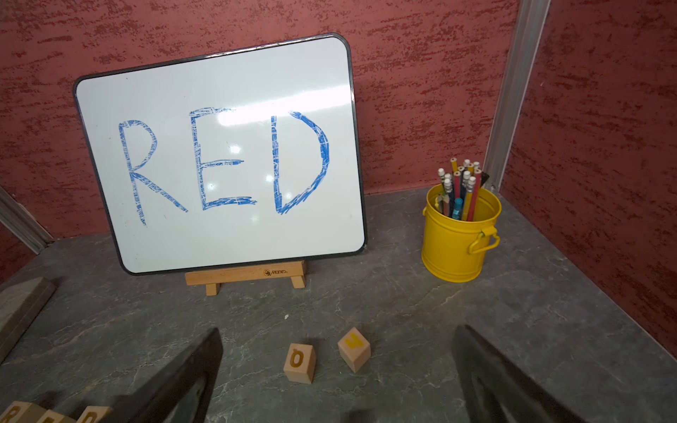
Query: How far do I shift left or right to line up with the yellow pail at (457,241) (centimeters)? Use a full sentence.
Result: Taken left-right from the claw, the yellow pail at (457,241) is located 16.6 centimeters to the right.
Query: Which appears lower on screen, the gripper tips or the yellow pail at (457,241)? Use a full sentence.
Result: In the frame, the gripper tips appear lower than the yellow pail at (457,241).
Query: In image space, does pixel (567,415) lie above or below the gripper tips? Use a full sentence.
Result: In the picture, pixel (567,415) is below the gripper tips.
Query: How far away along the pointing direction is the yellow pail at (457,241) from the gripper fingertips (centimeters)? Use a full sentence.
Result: Along the tool axis, the yellow pail at (457,241) sits beyond the tool tip by 21.0 centimeters.
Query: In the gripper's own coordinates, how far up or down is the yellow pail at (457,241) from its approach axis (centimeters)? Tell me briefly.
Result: You'd move 9.7 centimeters down.
